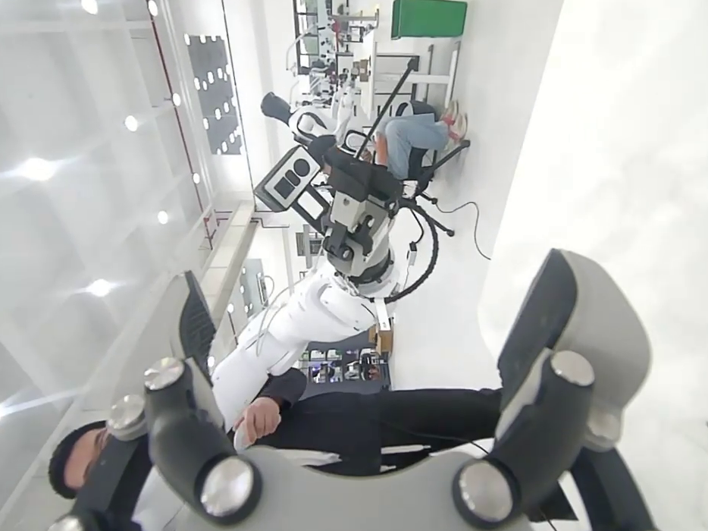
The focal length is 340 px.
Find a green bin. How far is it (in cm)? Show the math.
Location: (416, 17)
Edges: (391, 16), (464, 20)
Size in the image = sqrt((464 - 391)^2 + (20 - 16)^2) = 73 px
Real size: about 49.1 cm
Distance = focal length * real size / size in the image = 340 * 49.1 / 73 = 228.7 cm
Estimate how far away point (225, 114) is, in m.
6.75
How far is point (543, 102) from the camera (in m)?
0.44
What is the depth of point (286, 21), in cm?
623.4
